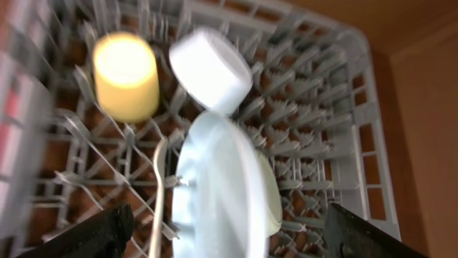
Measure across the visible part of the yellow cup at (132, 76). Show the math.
True span ≈ 6.3 cm
Edges: (94, 81), (158, 73)
Apparent span = sqrt((158 - 94)^2 + (81 - 73)^2) = 64 px
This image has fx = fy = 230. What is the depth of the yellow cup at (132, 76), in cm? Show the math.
Distance from the camera = focal length * true span / apparent span = 230 * 6.3 / 64 = 22.6 cm
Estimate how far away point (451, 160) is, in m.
0.471
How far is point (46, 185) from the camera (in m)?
0.267
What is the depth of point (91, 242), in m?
0.068
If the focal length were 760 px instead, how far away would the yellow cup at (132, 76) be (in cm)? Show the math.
Distance from the camera = focal length * true span / apparent span = 760 * 6.3 / 64 = 74.8 cm
